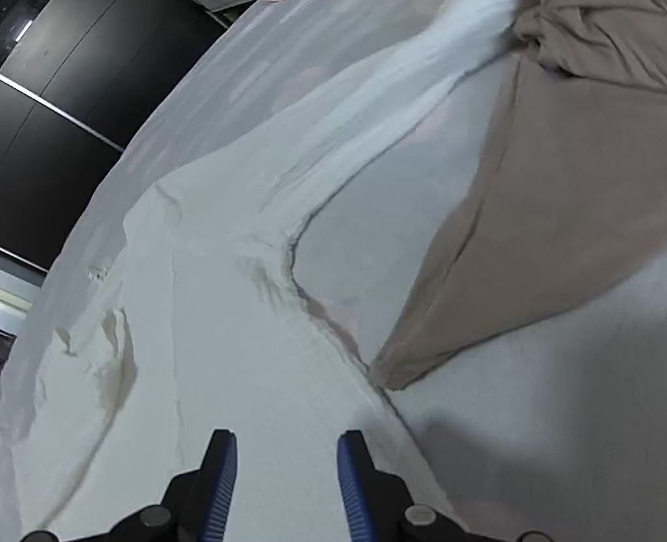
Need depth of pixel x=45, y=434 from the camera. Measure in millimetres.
404 mm

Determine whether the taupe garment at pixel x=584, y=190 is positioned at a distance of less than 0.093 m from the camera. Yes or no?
no

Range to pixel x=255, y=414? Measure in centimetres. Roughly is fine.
22 cm

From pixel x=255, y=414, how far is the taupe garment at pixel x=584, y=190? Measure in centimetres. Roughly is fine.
22 cm

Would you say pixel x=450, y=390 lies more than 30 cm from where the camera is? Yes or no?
no

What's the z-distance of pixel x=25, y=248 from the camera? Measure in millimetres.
1471 mm

